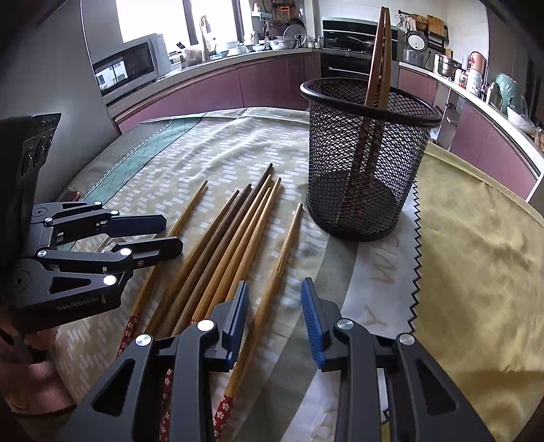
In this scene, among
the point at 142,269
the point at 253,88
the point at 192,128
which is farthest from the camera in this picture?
the point at 253,88

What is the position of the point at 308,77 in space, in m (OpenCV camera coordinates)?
(0.390, -1.719, 1.767)

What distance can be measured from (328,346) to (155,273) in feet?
0.447

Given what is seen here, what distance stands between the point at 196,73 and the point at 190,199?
2.783 feet

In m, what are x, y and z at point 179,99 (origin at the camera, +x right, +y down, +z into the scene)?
(-0.381, -0.553, 0.651)

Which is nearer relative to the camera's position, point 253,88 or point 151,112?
point 151,112

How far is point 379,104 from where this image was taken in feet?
0.377

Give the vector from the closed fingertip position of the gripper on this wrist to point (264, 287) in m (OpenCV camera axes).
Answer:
(-0.007, -0.003, 0.004)

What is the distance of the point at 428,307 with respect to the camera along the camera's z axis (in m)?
0.107

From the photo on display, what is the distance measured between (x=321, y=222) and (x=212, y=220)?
9.1cm

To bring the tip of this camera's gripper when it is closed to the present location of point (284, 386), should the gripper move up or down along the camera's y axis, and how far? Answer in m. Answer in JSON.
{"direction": "down", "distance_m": 0.047}

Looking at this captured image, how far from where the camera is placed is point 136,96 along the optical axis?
1.581ft

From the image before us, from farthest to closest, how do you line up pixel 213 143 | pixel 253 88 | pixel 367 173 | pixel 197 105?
1. pixel 253 88
2. pixel 197 105
3. pixel 213 143
4. pixel 367 173

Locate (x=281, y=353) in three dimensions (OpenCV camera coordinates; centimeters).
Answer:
(0.5, 6.8, 10.6)

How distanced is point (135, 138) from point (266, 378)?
48.8 centimetres

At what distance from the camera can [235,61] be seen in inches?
32.24

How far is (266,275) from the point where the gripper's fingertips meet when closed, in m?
0.014

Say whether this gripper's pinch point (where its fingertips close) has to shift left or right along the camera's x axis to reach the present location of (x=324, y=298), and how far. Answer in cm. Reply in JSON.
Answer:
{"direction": "right", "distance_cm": 3.1}

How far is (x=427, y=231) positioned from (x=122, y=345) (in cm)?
25.9

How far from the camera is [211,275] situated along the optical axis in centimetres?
14.1

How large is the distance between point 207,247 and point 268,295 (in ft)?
0.199

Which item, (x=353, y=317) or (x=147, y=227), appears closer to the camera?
(x=353, y=317)

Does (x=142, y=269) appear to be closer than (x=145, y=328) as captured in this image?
No

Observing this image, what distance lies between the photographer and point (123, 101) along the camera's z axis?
448mm

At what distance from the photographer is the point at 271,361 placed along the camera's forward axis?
4.09 inches

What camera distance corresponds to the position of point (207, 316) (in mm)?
120

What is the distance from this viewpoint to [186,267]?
14.3cm
